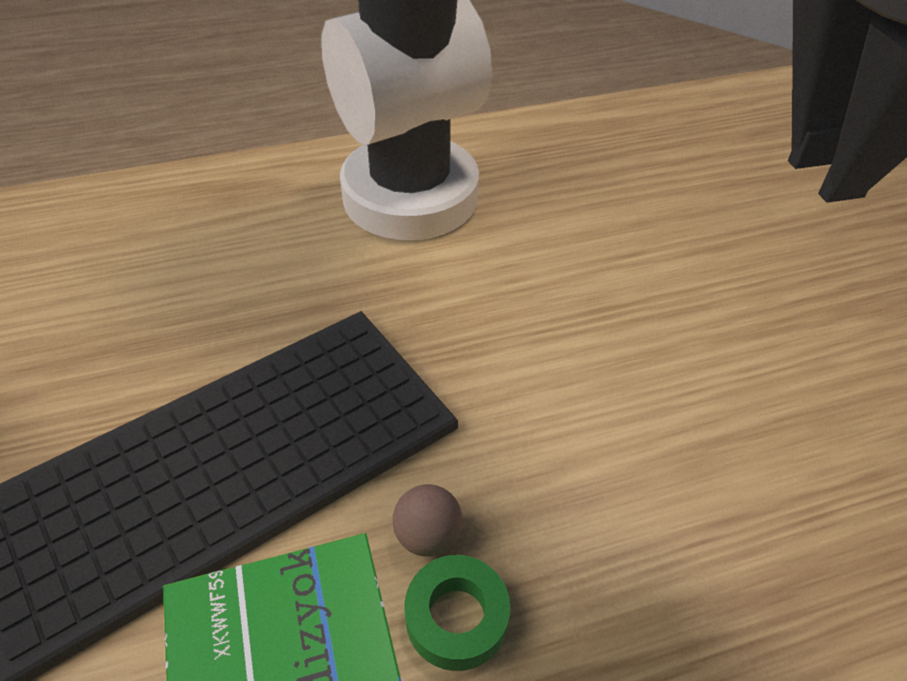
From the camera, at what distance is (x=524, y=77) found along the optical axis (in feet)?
7.598

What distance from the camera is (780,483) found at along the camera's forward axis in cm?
49.0

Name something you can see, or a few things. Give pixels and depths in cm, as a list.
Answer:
- ball (427, 520): 42.3 cm

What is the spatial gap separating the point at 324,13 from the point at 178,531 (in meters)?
2.524

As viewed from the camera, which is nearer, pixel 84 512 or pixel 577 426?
pixel 84 512

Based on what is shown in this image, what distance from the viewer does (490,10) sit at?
8.636 ft

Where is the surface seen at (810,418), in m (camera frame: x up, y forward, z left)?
(-0.056, 0.526, -0.257)

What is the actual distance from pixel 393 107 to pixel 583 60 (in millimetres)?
2043

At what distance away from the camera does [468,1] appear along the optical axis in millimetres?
570

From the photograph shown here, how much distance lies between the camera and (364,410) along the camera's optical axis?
0.504 metres

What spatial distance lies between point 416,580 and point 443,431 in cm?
11.3

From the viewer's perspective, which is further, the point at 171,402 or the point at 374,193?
the point at 374,193

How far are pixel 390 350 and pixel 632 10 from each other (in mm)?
2521

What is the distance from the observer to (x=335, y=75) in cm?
59.0

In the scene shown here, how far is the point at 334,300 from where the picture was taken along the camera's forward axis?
1.969 ft

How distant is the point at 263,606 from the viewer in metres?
0.234

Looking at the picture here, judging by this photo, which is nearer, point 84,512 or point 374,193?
point 84,512

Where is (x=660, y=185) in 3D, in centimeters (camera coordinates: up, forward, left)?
(15.1, 71.2, -20.2)
